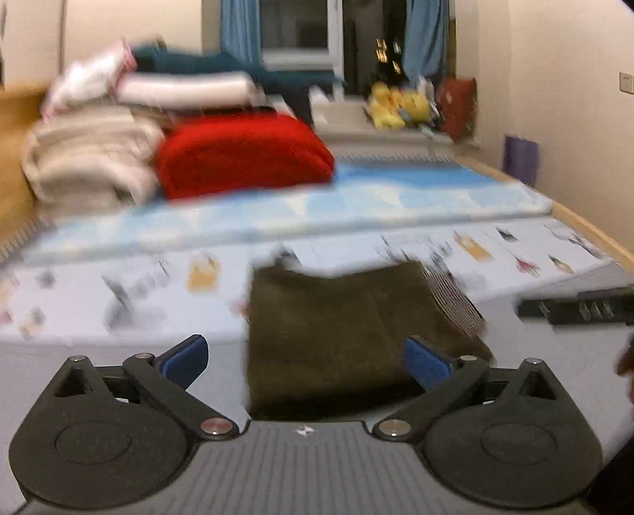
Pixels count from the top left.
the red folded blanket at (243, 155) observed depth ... 874 millimeters.
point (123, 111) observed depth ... 790 millimeters.
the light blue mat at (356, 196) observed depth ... 945 millimeters.
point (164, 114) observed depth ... 853 millimeters.
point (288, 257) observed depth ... 648 millimeters.
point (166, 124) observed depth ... 875 millimeters.
